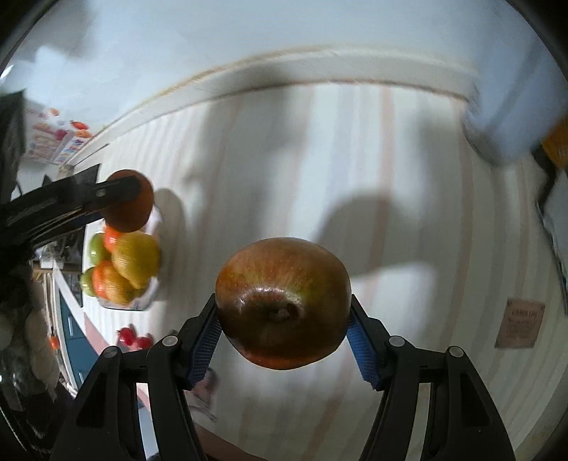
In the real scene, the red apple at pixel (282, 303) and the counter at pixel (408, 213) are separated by 14.3 cm, point to point.
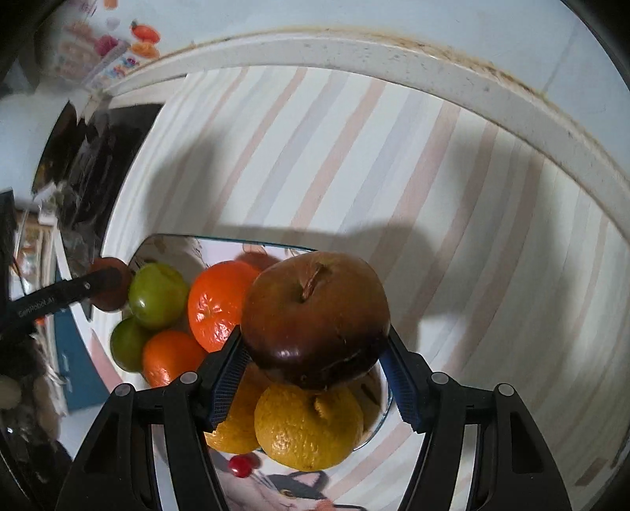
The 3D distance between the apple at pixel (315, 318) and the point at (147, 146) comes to 36.0 cm.
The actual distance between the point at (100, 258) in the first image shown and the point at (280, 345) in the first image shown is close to 35.5 cm.
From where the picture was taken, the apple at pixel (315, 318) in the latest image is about 8.0 cm away.
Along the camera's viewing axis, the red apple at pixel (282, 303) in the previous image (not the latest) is 8.2 cm out.
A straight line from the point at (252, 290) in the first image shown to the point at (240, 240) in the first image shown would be 13.9 cm long.
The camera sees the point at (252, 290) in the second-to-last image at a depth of 8.6 cm.
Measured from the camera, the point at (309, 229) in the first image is 19.5 cm away.
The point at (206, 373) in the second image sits 7.2 cm from the camera.
